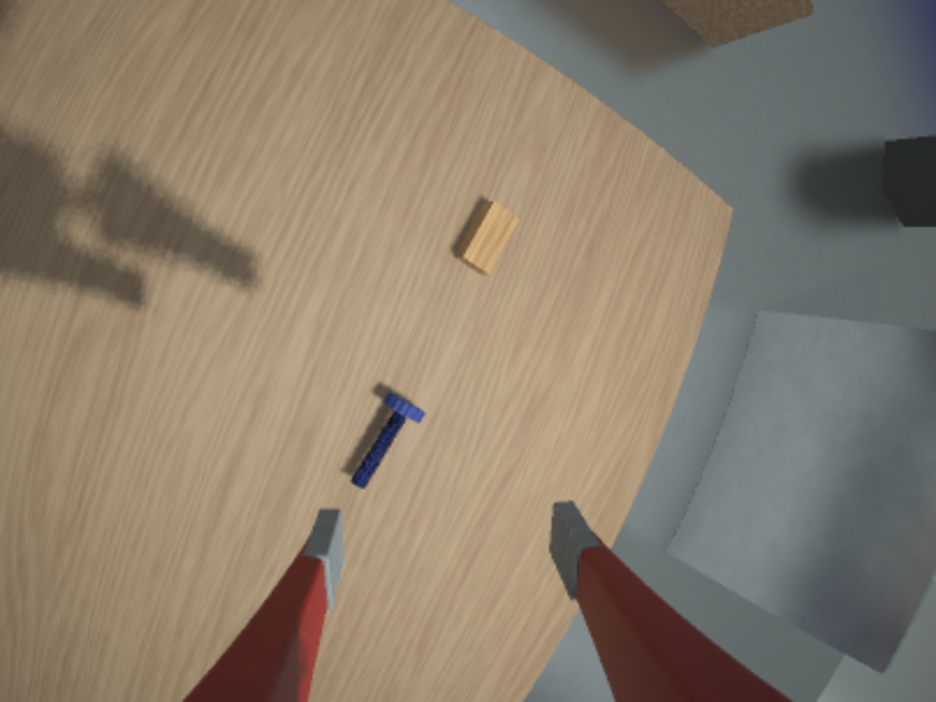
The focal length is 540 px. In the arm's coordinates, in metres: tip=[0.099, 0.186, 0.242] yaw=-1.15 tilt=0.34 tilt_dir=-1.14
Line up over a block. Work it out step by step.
Block: at (487, 237)
Spot straight below the gripper: (323, 381)
Offset right in the picture ~ 0.113 m
Offset up in the picture ~ 0.093 m
Picture right, in the arm's axes = (cos(yaw), sin(yaw)) = (cos(-1.15), sin(-1.15)) = (0.408, -0.913)
Picture up, in the arm's axes = (-sin(yaw), cos(yaw)) = (0.913, 0.408)
Move = offset right * picture right + offset up * picture up = 0.113 * (0.408, -0.913) + 0.093 * (0.913, 0.408) = (0.131, -0.065) m
Goal = tip + move = (0.099, 0.186) + (0.131, -0.065) = (0.230, 0.121) m
Distance to move = sqrt(0.131**2 + (-0.065)**2) = 0.146 m
Lined up before the move (within 0.02 m)? 0.146 >= 0.02, so no
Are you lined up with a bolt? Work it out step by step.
Bolt: at (385, 439)
Spot straight below the gripper: (323, 381)
Offset right in the picture ~ 0.037 m
Offset up in the picture ~ -0.039 m
Picture right, in the arm's axes = (cos(yaw), sin(yaw)) = (cos(-1.15), sin(-1.15)) = (0.408, -0.913)
Picture up, in the arm's axes = (-sin(yaw), cos(yaw)) = (0.913, 0.408)
Move = offset right * picture right + offset up * picture up = 0.037 * (0.408, -0.913) + (-0.039) * (0.913, 0.408) = (-0.021, -0.050) m
Goal = tip + move = (0.099, 0.186) + (-0.021, -0.050) = (0.078, 0.136) m
Distance to move = sqrt((-0.021)**2 + (-0.050)**2) = 0.054 m
Lined up (within 0.02 m)? 0.054 >= 0.02, so no
